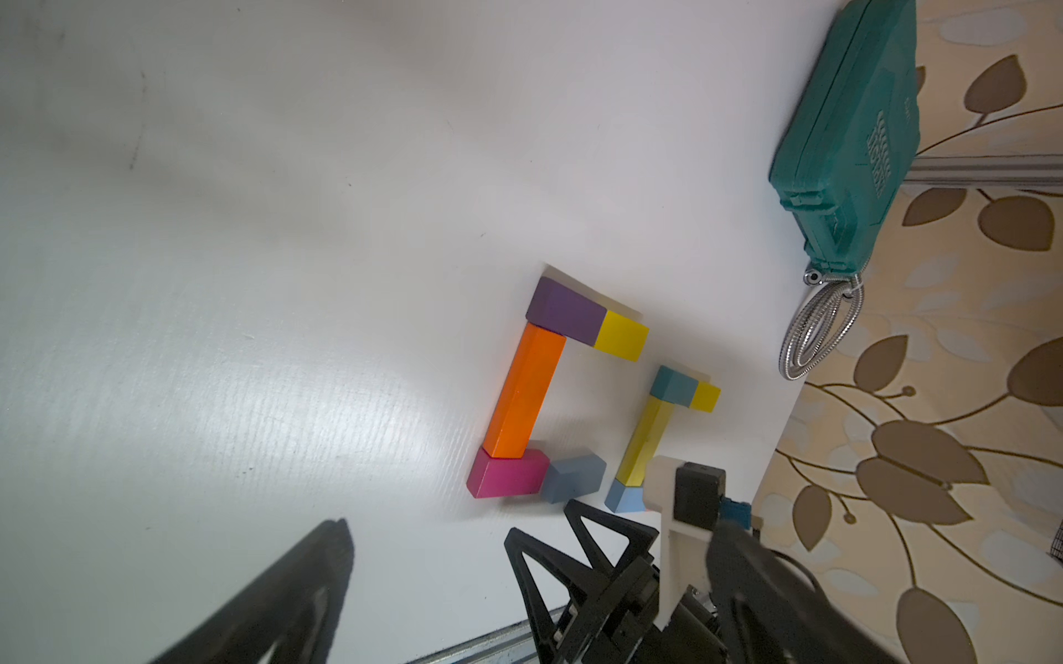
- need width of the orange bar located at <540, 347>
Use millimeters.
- 30 mm
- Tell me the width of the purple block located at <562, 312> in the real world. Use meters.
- 0.028 m
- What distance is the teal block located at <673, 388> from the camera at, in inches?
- 14.5 in
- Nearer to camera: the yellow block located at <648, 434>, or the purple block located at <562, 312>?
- the purple block
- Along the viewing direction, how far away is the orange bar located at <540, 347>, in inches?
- 9.8 in
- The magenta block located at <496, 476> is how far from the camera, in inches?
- 10.1 in
